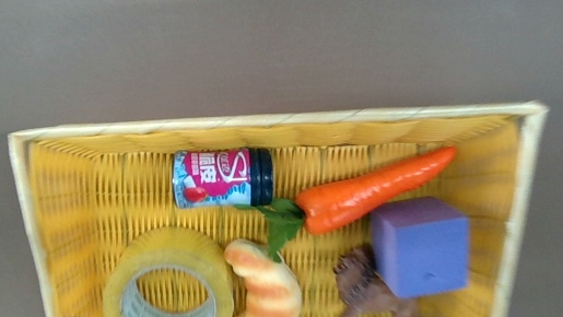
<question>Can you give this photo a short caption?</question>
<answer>A woven basket holds a mix of small objects on a plain grey surface.</answer>
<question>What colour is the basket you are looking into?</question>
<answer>The basket is yellow.</answer>
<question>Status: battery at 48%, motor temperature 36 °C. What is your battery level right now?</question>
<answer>48%</answer>
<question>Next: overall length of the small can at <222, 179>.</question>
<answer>~7.8cm</answer>
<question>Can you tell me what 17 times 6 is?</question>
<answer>102</answer>
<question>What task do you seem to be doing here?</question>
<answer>I seem to be looking into a basket of assorted items, perhaps to pick one out or put one in.</answer>
